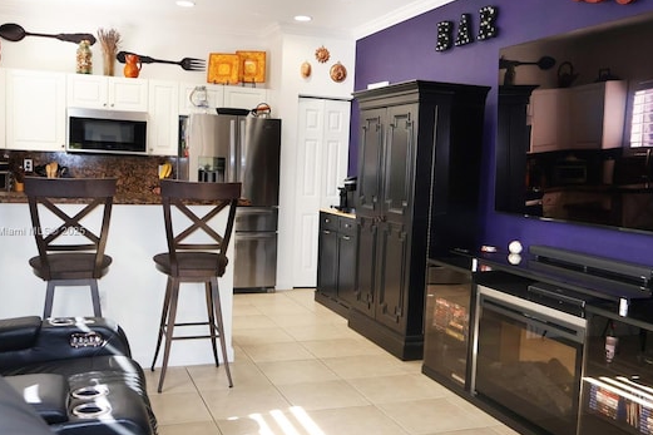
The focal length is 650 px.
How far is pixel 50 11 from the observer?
644 cm

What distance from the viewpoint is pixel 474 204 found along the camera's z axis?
451 centimetres

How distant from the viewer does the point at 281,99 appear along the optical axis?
21.9 ft

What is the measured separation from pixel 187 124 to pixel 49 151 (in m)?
1.35

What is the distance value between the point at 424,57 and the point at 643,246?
2.77 m

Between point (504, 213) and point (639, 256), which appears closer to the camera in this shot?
point (639, 256)

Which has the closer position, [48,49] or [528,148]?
[528,148]

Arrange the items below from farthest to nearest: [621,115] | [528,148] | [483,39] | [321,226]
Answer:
[321,226] > [483,39] > [528,148] > [621,115]

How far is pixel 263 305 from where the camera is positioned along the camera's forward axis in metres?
6.04

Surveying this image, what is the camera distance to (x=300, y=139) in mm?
6781

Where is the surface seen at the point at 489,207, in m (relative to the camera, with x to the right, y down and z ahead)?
(1.14, -0.07, 4.55)

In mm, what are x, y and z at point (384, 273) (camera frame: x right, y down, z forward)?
(422, 413, 4738)

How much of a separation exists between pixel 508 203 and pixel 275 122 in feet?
9.99

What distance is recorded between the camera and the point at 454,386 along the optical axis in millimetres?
3848

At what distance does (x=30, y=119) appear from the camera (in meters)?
6.18

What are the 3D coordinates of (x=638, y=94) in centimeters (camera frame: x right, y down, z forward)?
(149, -59, 311)

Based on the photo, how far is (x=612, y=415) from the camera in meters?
2.73

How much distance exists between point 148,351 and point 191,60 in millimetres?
3766

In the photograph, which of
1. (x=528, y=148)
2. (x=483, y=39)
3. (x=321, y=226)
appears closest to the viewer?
(x=528, y=148)

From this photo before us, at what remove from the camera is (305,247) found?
6.88 m

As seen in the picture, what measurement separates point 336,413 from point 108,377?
1.49 meters

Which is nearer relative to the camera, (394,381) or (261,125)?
(394,381)

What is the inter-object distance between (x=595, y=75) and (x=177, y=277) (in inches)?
98.3
